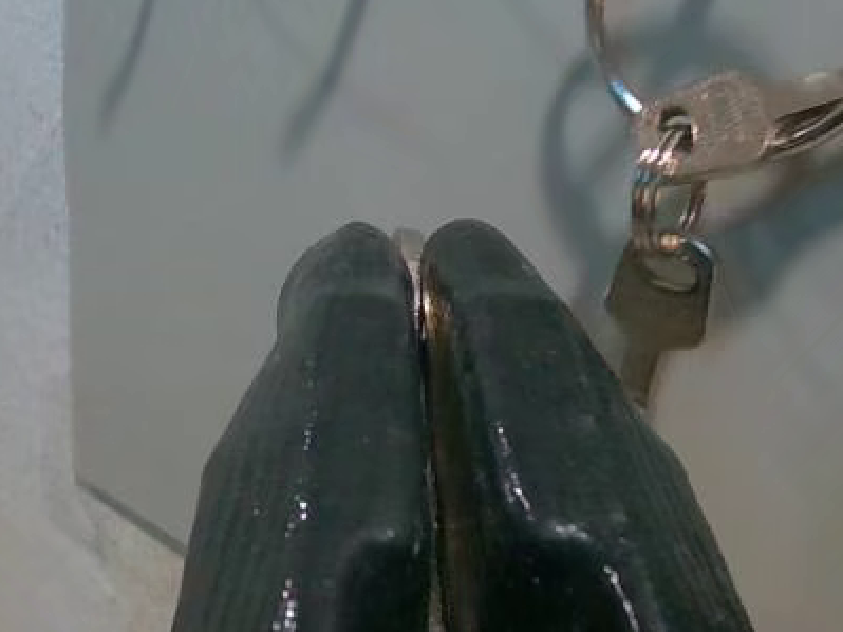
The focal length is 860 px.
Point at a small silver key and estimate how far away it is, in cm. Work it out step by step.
Position in the image: (660, 294)
Edge pixels: (617, 323), (704, 323)
Span in the image = 704 - 617 = 87 px
Real span ≈ 1.3 cm
Depth = focal length * real span / span in the image = 860 * 1.3 / 87 = 12.9 cm
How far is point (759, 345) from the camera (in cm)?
12.6
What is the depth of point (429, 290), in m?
0.084
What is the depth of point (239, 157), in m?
0.198
